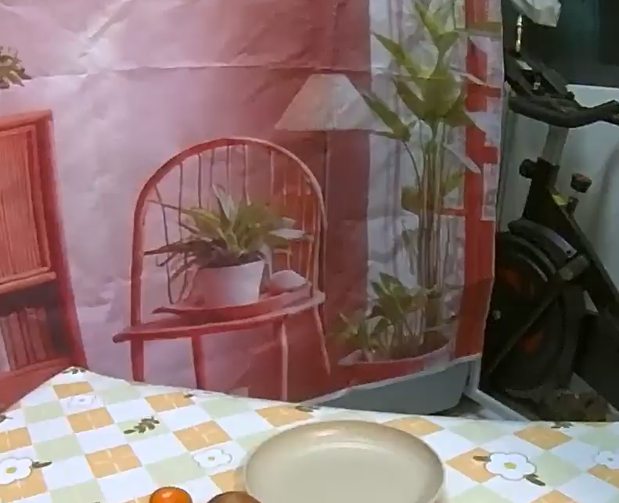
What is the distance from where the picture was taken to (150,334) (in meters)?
1.124

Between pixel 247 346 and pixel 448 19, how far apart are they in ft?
2.943

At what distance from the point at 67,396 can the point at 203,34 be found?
2.274 feet

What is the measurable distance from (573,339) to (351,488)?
3.553 feet

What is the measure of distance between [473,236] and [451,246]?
7.6 centimetres

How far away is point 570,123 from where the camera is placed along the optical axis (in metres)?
1.155

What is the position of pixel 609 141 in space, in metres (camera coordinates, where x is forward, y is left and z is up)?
(1.557, -0.868, 0.365)

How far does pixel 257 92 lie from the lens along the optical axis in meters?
1.130

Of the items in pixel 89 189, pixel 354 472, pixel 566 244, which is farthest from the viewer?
pixel 566 244

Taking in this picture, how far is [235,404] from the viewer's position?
2.442 ft

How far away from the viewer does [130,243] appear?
42.14 inches

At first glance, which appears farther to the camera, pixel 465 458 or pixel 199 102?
pixel 199 102

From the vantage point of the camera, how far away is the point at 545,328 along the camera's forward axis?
148.6 cm

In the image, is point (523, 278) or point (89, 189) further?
point (523, 278)

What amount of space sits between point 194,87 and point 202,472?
2.418 feet

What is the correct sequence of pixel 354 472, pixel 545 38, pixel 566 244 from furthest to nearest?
pixel 545 38 > pixel 566 244 > pixel 354 472

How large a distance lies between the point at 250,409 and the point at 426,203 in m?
0.814

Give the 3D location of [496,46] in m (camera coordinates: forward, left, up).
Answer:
(1.387, -0.462, 0.544)

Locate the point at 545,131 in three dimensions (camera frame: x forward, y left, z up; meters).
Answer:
(1.508, -0.636, 0.354)

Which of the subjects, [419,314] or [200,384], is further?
[419,314]

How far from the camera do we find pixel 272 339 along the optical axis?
125.9 centimetres

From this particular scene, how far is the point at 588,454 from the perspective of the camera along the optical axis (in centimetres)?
58.9

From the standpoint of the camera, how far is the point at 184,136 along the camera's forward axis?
108.0 cm
